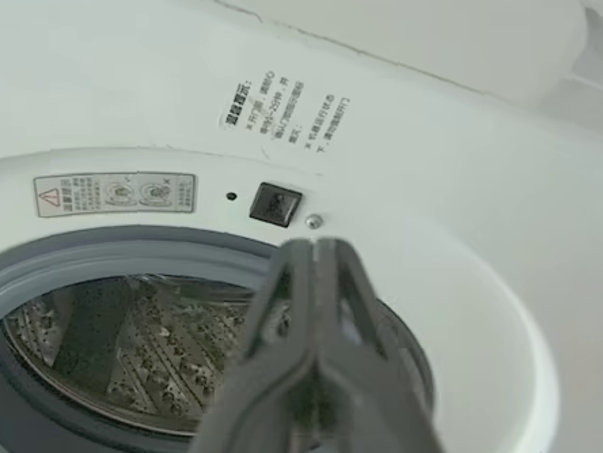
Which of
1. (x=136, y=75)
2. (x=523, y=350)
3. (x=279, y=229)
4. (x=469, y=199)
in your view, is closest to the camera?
(x=136, y=75)

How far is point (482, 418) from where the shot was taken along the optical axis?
464 millimetres

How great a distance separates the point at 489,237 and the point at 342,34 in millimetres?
125

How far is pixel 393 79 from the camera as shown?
0.895 feet

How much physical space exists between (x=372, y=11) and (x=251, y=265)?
14.9 centimetres

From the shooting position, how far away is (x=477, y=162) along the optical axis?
0.298m

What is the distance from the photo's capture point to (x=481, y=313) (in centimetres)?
38.9

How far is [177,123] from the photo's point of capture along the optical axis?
0.286 m

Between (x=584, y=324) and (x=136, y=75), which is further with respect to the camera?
(x=584, y=324)

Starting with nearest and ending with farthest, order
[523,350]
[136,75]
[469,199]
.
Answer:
[136,75]
[469,199]
[523,350]

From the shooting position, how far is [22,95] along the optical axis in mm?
278

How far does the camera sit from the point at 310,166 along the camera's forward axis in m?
0.299

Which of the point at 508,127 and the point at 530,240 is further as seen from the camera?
the point at 530,240

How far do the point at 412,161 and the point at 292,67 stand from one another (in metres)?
0.070

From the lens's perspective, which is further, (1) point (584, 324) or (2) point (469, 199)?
(1) point (584, 324)

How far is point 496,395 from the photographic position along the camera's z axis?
0.446m

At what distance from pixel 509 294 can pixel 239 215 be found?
0.494ft

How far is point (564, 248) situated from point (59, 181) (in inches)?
10.03

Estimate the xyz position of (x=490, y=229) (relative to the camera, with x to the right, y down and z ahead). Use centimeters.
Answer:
(9.3, 0.1, 32.3)

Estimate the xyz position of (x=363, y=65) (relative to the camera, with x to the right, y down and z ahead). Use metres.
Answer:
(0.025, -0.065, 0.269)

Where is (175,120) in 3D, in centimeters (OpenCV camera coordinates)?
(-5.4, -4.6, 28.5)

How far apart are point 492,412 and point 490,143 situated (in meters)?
0.240

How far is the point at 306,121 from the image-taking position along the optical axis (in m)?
0.285
